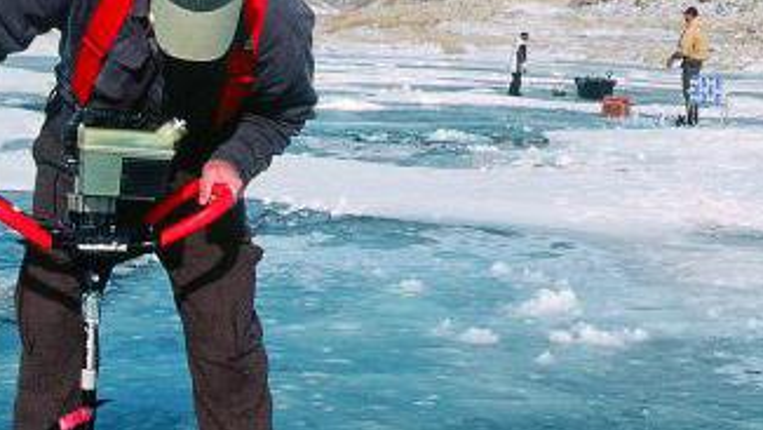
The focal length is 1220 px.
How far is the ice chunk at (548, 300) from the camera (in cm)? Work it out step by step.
Edge pixels: (517, 305), (579, 302)
True span: about 31.4 cm
Span in pixels = sqrt((579 - 517)^2 + (305 - 302)^2) = 62 px
Distance from the camera = focal length * true span / span in pixels = 1220 * 31.4 / 62 = 617.9 cm
